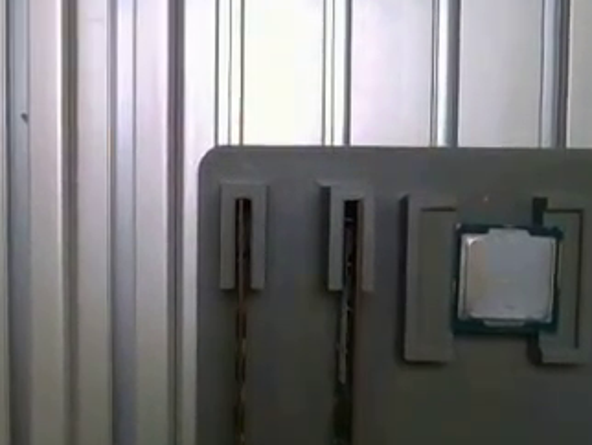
Q: depth of the processor at (510, 274)
In cm, please.
A: The camera sees the processor at (510, 274) at a depth of 25.7 cm.
Q: how far the ram at (348, 337) from pixel (195, 89)
In cm, please.
A: The 3D distance between the ram at (348, 337) and pixel (195, 89) comes to 10.6 cm.
Q: What distance is there between pixel (87, 407) and the processor at (510, 274) in cm?
A: As the crow flies, pixel (87, 407) to the processor at (510, 274) is 15.9 cm.
Q: What depth would a depth sensor at the camera report for the ram at (348, 337) in cm?
A: The depth of the ram at (348, 337) is 26.3 cm.
Q: Need depth of pixel (87, 407) from the camera. In cm, please.
A: The distance from the camera to pixel (87, 407) is 26.4 cm.
Q: how far away is pixel (512, 306) from the camera in this shot
In cm, please.
A: The picture puts pixel (512, 306) at a depth of 25.7 cm.
Q: please estimate depth for pixel (318, 302)
In cm, please.
A: The distance between the camera and pixel (318, 302) comes out to 26.3 cm.
